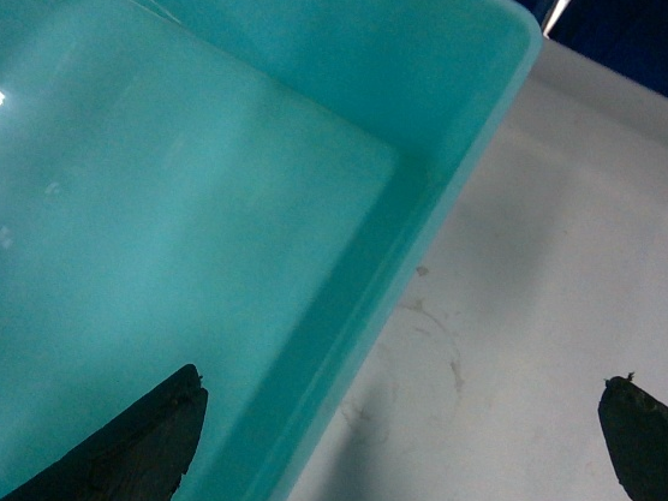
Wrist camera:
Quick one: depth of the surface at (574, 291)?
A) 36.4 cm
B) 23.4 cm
B)
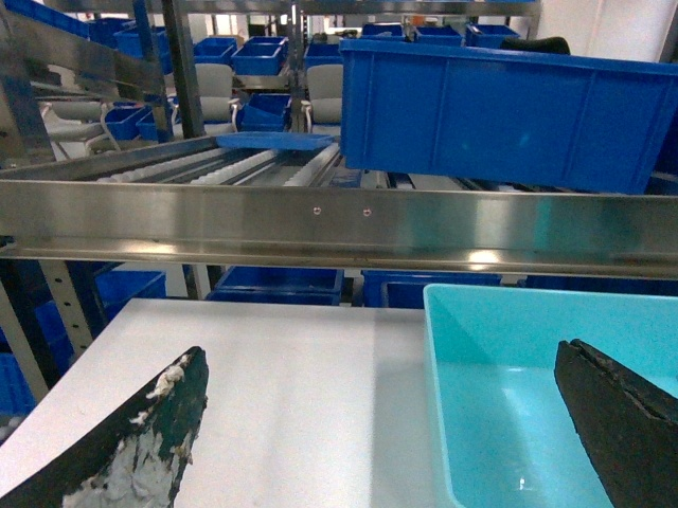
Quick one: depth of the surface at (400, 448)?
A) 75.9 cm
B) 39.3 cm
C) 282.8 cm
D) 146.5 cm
B)
